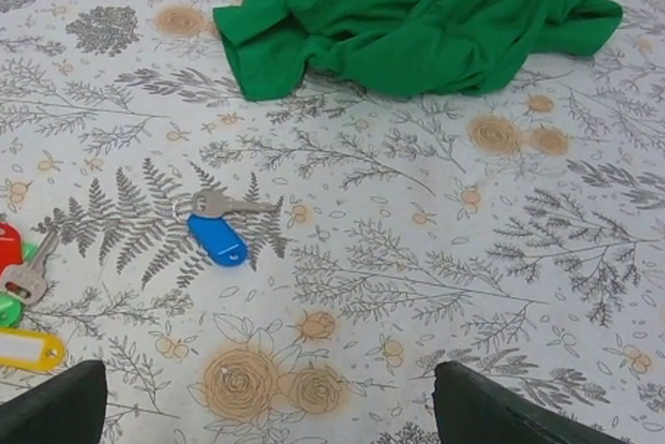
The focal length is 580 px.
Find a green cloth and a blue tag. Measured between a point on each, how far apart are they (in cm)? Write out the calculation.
Green cloth: pixel (402, 21), depth: about 41.5 cm
Blue tag: pixel (216, 236), depth: about 35.2 cm
Gap across the image: about 21.0 cm
Depth gap = 41.5 - 35.2 = 6.3 cm
Straight-line distance = sqrt(gap across the image^2 + depth gap^2) = sqrt(21.0^2 + 6.3^2) = 21.9 cm
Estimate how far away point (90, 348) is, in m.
0.317
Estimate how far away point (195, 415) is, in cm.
30.1
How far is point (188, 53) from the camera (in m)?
0.440
